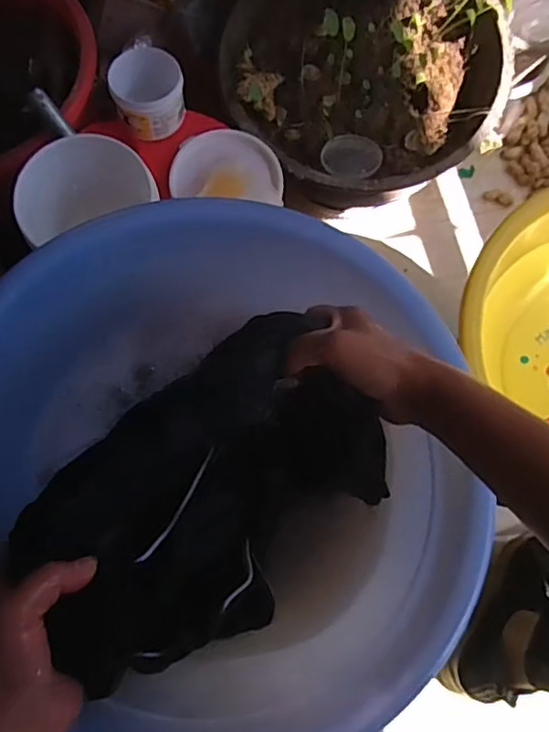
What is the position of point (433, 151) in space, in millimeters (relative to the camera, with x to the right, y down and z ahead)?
(196, -265, 740)

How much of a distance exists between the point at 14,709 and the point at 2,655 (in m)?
0.027

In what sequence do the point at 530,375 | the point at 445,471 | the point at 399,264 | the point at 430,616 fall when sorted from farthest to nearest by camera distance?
the point at 399,264 > the point at 530,375 > the point at 445,471 > the point at 430,616

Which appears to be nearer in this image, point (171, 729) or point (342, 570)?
point (171, 729)

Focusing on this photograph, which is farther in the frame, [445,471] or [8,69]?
[8,69]

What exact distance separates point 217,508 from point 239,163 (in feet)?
1.273

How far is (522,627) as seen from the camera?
2.170ft

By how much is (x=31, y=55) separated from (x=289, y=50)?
320 mm

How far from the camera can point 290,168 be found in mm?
693

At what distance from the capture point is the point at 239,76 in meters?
0.717

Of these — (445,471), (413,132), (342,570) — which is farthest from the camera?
(413,132)

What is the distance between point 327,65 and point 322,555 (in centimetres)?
59.1

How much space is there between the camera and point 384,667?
0.408 m

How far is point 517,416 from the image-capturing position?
1.114 ft

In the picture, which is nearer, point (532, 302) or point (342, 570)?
point (342, 570)

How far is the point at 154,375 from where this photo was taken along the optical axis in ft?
1.832

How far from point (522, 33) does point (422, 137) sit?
7.19 inches

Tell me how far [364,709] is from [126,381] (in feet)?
1.079

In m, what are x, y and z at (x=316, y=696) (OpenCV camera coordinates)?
(0.029, 0.230, 0.417)

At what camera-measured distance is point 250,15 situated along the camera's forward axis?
0.735 m

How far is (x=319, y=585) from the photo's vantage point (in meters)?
0.520

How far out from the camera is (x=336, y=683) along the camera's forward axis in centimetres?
42.0

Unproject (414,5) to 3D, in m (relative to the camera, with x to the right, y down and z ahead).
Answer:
(0.179, -0.462, 0.769)
